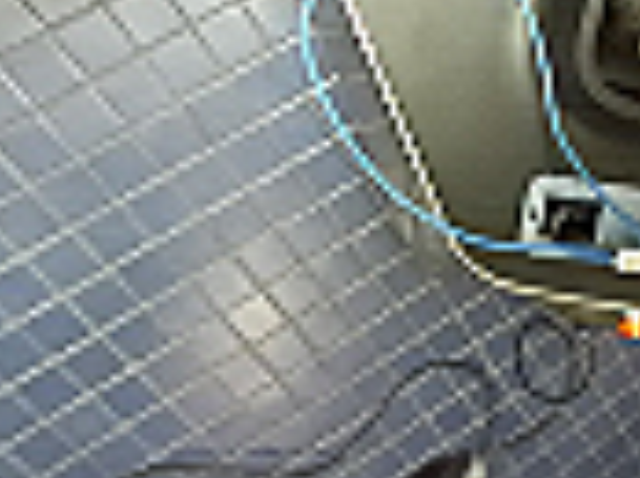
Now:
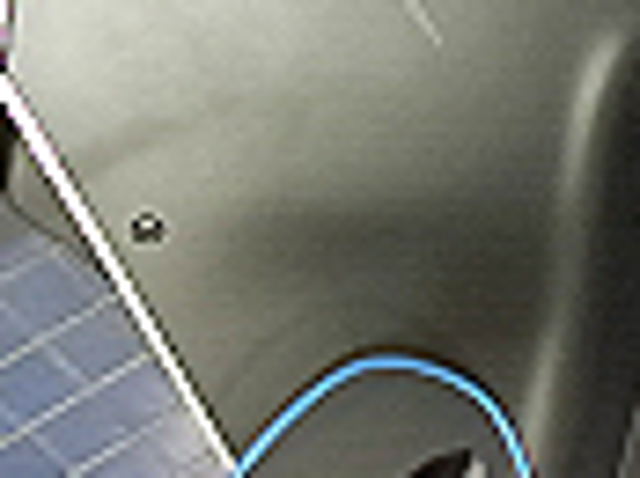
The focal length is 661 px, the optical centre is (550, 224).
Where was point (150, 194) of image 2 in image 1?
out of view
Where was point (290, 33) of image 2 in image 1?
out of view
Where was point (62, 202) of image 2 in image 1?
out of view
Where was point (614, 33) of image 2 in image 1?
out of view
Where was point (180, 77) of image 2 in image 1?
out of view
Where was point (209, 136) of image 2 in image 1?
out of view
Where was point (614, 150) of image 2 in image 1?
out of view
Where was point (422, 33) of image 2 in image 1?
out of view
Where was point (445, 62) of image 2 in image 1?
out of view
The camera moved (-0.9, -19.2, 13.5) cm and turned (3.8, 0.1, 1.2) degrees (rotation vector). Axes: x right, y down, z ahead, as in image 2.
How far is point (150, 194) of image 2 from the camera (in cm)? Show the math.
Same point in image 1: out of view, so can't triangulate
Depth by eye: about 20.8 cm
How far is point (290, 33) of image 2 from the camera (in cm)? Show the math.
Same point in image 1: out of view, so can't triangulate
Depth by eye: about 21.8 cm
